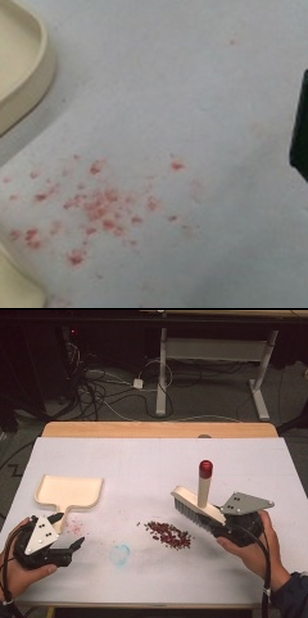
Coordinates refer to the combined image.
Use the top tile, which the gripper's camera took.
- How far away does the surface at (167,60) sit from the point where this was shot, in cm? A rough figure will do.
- Somewhere near 20 centimeters.
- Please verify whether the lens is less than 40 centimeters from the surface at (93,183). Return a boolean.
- True
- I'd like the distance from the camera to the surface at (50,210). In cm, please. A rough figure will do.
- That's 17 centimeters.
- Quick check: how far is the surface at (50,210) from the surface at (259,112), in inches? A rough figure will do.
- Just about 4 inches.
